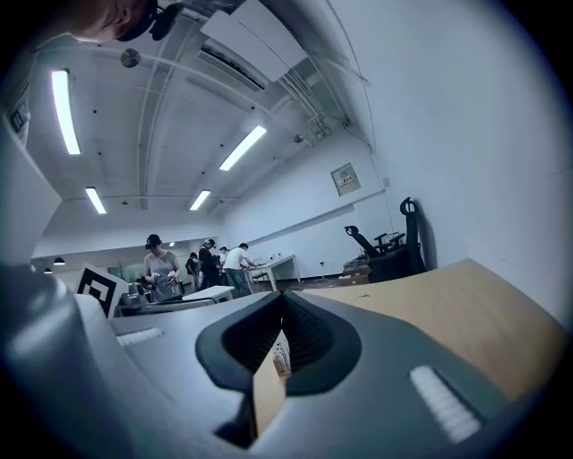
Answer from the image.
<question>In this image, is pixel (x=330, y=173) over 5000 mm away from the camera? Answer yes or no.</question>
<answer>no</answer>
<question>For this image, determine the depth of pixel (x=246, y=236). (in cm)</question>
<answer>approximately 436.6 cm</answer>
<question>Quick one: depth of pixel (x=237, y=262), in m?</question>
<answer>approximately 2.768 m</answer>
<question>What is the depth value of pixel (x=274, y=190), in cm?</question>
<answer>approximately 345.6 cm</answer>
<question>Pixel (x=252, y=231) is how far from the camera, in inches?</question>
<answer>approximately 164.1 in</answer>
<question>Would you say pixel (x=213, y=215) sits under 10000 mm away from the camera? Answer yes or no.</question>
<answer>yes</answer>
